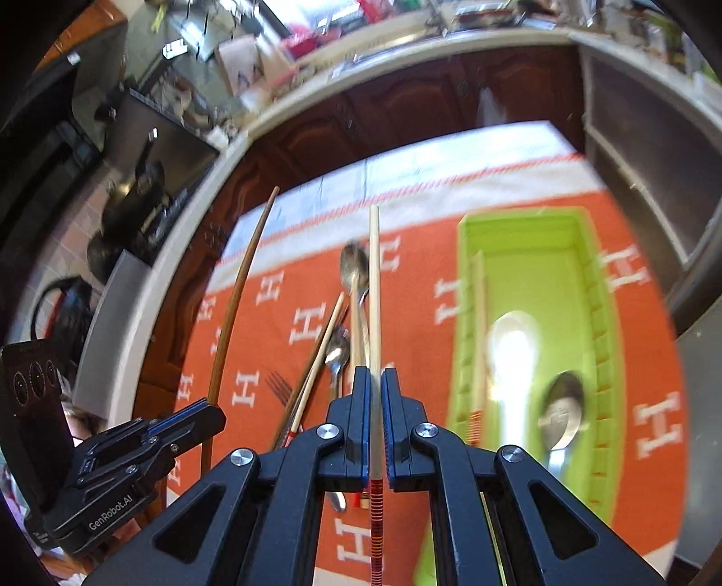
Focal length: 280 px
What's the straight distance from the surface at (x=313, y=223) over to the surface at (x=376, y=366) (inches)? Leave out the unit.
13.5
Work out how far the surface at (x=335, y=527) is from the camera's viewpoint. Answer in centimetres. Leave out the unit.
19.4
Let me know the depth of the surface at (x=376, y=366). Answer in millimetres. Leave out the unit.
131
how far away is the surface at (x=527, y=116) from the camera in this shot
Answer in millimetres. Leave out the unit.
627
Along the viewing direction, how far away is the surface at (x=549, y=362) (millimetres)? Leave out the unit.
188
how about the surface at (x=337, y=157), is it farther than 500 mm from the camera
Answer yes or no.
Yes.
